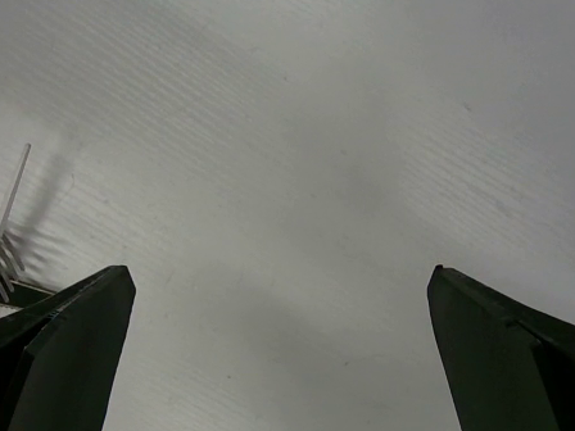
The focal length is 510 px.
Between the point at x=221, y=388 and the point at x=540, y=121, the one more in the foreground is the point at x=540, y=121.
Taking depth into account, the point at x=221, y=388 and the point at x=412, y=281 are 4.6 inches apart.
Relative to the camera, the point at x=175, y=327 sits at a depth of 10.5 inches.
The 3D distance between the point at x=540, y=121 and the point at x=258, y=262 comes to 5.8 inches.
